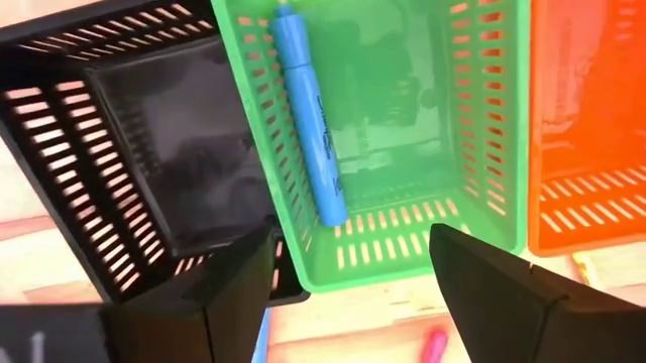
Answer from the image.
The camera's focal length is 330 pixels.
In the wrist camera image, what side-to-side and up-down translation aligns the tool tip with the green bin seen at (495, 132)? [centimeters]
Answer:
right by 6.9 centimeters, up by 2.6 centimeters
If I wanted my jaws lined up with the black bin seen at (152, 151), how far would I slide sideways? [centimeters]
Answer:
left by 11.5 centimeters
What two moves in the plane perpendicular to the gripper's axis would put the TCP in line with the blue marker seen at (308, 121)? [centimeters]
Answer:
left by 2.0 centimeters, up by 2.7 centimeters
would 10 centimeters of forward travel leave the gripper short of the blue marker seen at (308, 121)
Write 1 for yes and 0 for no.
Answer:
0
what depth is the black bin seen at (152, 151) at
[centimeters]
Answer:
approximately 19.7 centimeters
